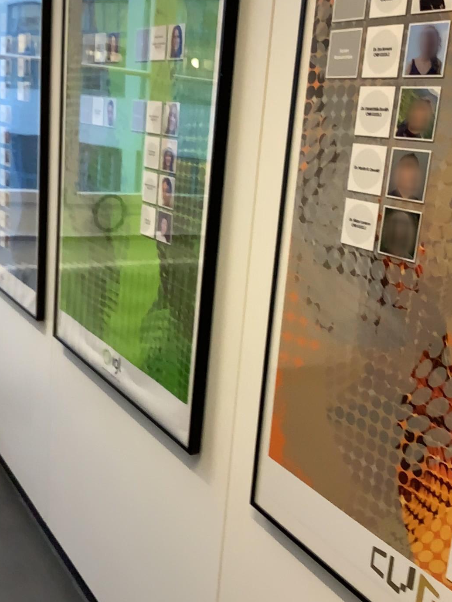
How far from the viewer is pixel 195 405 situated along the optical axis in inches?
65.6

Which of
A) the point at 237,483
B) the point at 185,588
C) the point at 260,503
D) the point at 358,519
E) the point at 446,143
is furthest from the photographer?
the point at 185,588

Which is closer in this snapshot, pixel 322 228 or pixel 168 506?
pixel 322 228

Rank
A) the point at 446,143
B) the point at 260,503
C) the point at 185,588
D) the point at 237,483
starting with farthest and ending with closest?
the point at 185,588, the point at 237,483, the point at 260,503, the point at 446,143

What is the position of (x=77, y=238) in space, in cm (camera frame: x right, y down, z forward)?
(-47, -20, 219)

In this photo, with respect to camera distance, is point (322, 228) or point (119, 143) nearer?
point (322, 228)

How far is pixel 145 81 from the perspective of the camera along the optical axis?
5.66ft

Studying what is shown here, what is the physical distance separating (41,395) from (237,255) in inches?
57.5

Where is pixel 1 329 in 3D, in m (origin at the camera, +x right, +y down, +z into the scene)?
(-0.97, 0.13, 3.04)

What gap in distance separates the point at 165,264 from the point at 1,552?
1.49 metres

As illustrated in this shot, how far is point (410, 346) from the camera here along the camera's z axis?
1058 mm

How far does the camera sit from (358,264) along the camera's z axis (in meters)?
1.14

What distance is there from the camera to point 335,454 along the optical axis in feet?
4.02

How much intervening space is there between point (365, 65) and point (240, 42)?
1.27 ft

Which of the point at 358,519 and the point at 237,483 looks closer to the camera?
the point at 358,519

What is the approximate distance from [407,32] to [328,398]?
606mm

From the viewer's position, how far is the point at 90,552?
232cm

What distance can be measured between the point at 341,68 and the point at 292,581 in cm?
96

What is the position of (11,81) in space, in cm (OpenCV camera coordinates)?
(-81, -83, 262)

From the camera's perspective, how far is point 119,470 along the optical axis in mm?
2080

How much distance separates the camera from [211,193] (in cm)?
150

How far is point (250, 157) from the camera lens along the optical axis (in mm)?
1396

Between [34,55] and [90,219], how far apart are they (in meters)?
0.71
